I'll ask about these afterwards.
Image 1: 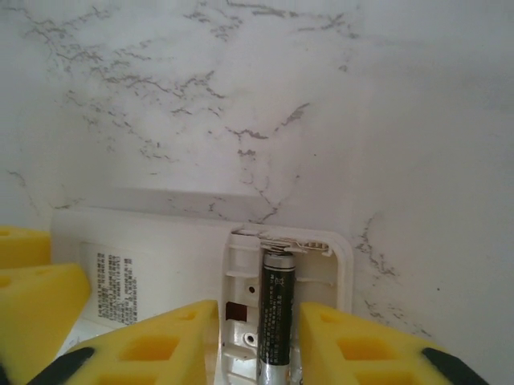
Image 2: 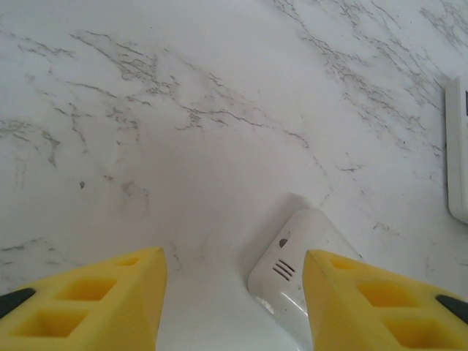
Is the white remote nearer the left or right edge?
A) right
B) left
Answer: A) right
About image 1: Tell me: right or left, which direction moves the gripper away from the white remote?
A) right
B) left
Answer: A) right
